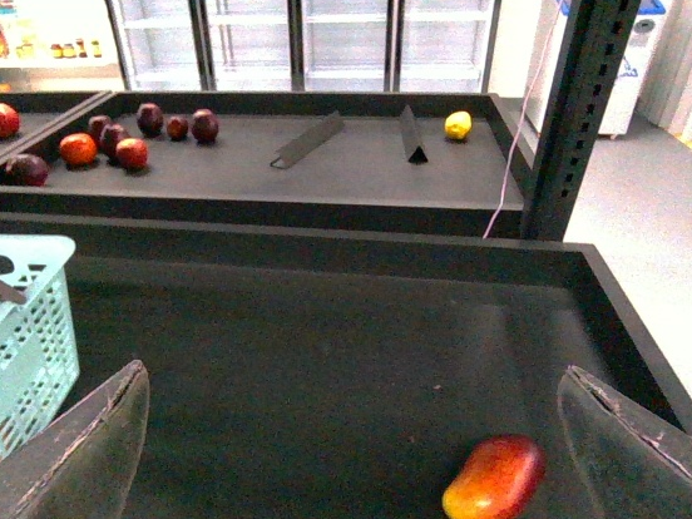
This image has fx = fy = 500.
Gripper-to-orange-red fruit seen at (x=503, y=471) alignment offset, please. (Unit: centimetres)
16.7 right, 31.9 down

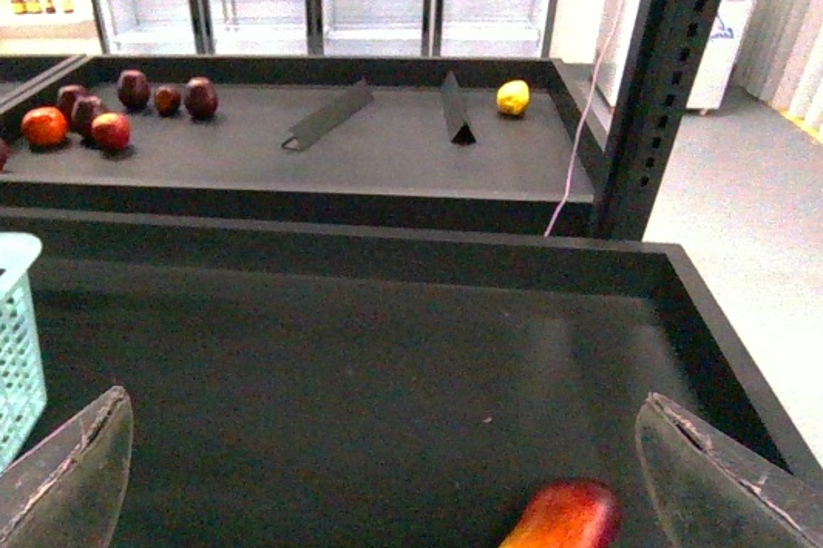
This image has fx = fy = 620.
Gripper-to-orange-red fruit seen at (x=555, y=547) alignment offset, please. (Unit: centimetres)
15.3 right, 32.4 down

